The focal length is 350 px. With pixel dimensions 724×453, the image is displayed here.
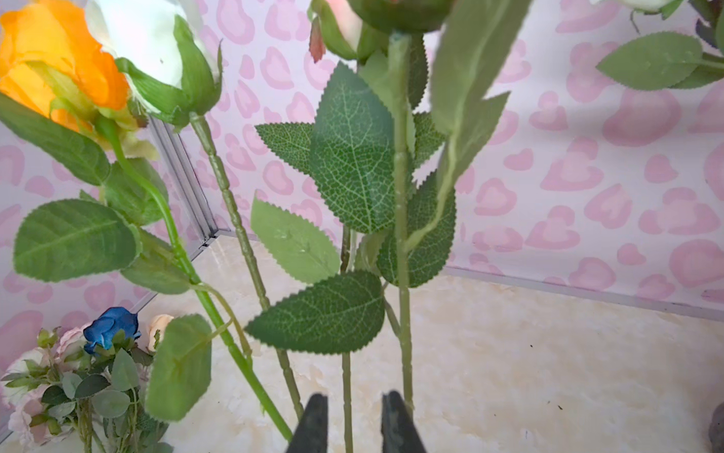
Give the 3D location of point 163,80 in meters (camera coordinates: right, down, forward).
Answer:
(-0.087, -0.060, 0.147)

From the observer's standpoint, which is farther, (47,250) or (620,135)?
(620,135)

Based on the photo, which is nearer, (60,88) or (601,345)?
(60,88)

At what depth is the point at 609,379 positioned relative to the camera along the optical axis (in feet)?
1.390

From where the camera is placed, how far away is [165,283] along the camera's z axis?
0.145 meters

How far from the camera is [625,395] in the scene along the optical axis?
40.8 centimetres

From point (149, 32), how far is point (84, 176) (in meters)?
0.063

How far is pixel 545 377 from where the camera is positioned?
435 millimetres

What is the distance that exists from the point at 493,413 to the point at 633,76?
1.136 feet

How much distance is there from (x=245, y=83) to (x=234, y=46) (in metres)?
0.056

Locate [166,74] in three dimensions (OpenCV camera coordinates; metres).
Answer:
(-0.086, -0.062, 0.146)

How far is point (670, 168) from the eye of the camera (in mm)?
422

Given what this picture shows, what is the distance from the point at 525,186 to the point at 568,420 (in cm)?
27.6

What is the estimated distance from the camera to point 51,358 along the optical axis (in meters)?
0.522

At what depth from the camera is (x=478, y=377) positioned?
446 mm

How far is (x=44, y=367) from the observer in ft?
1.683

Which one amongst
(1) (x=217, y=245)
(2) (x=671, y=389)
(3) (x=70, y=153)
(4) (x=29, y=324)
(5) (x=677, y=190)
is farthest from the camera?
(1) (x=217, y=245)

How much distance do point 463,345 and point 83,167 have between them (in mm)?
464

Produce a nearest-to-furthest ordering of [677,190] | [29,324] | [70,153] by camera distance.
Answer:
[70,153], [677,190], [29,324]

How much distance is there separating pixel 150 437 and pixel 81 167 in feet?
1.418

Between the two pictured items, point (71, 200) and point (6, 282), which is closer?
point (71, 200)

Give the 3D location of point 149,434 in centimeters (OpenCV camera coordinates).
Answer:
(-27.1, 24.7, 43.8)

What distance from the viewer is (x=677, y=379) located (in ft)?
1.357
